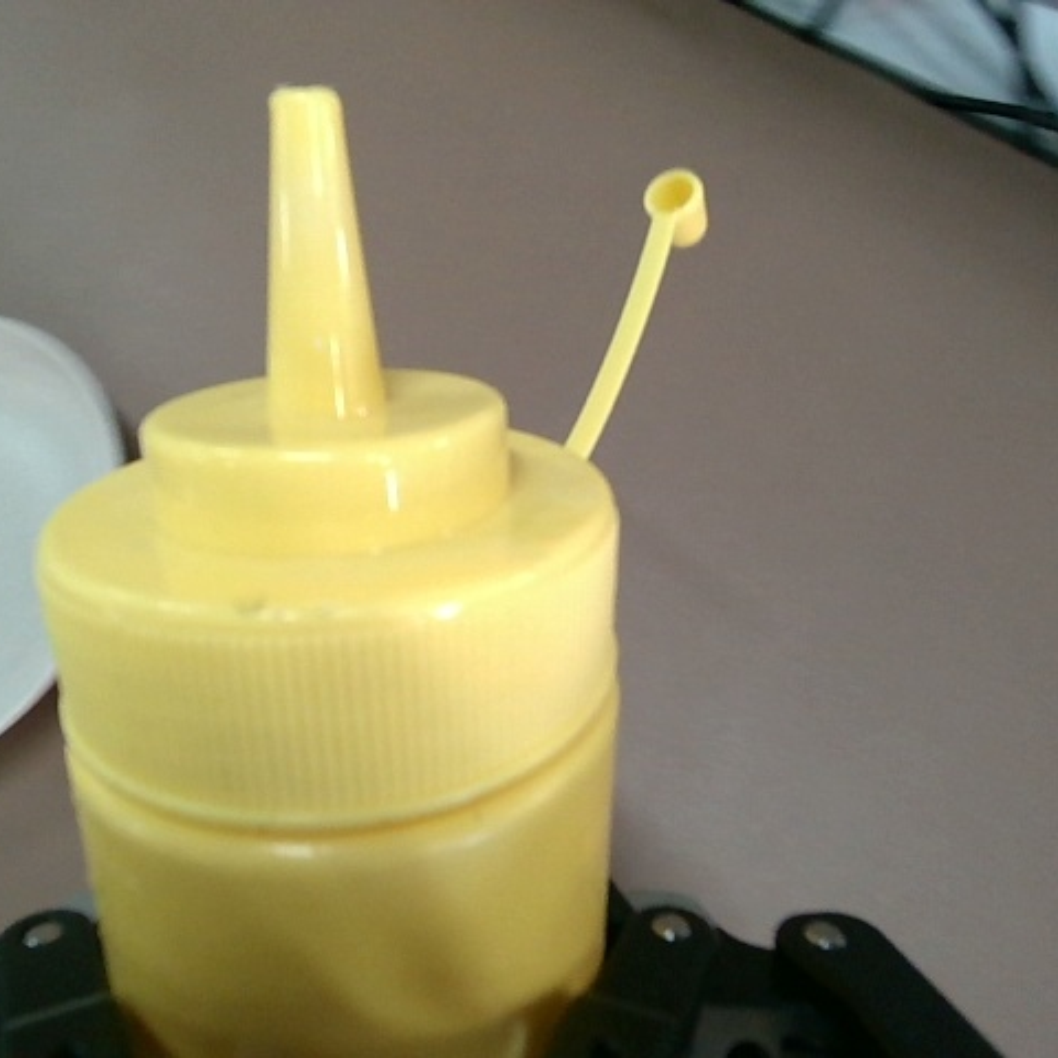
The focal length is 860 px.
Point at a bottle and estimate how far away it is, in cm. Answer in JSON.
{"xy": [336, 728], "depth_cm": 6.5}
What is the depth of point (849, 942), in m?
0.100
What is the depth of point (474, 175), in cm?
37.3
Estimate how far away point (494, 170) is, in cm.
37.2
